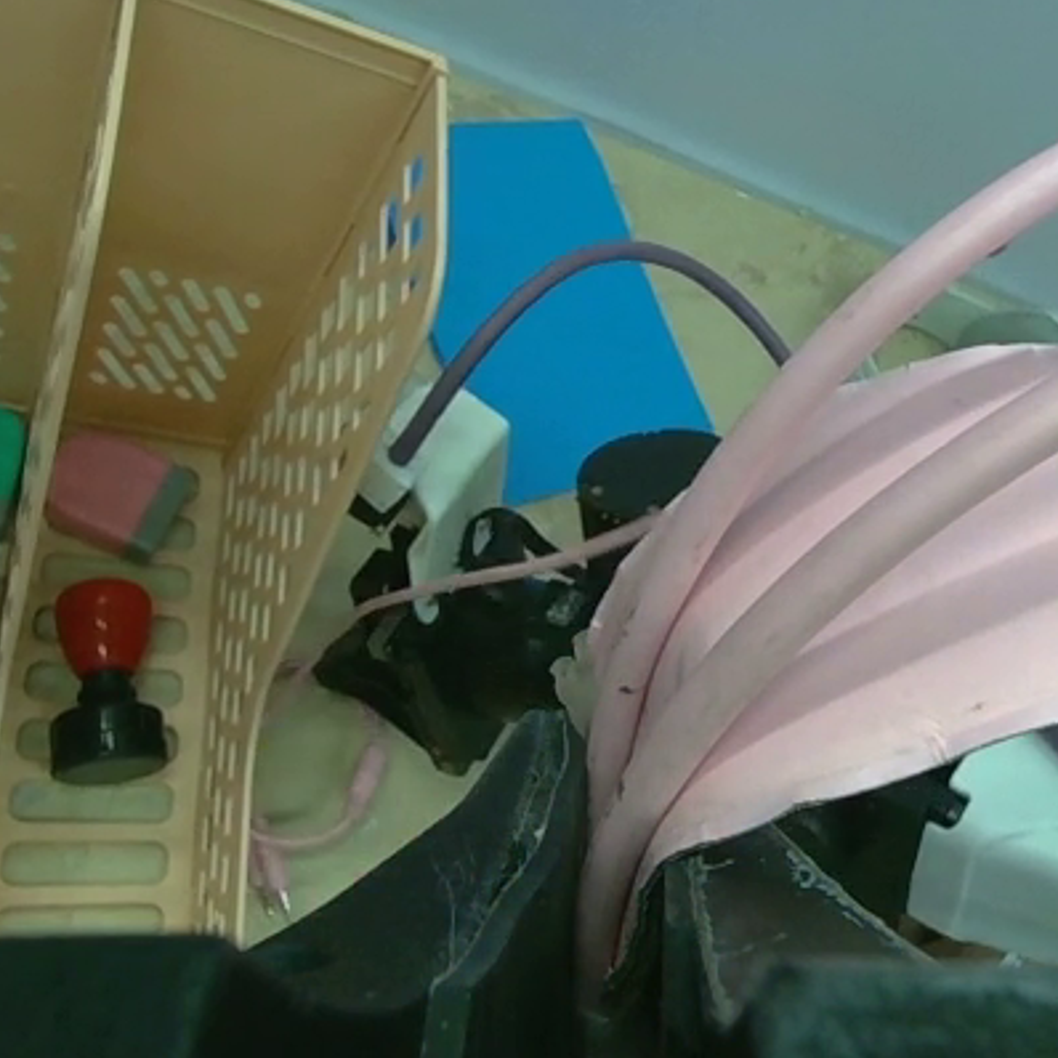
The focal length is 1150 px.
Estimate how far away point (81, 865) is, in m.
0.438
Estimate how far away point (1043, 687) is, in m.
0.090
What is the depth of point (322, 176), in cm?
36.0
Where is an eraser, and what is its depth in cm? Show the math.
Location: (120, 490)
Endpoints: (96, 546), (137, 445)
Size in the image = √((137 − 96)² + (546 − 445)²) = 109 px
True size ≈ 4.6 cm
Depth = focal length × true size / size in the image = 1150 × 4.6 / 109 = 48.5 cm
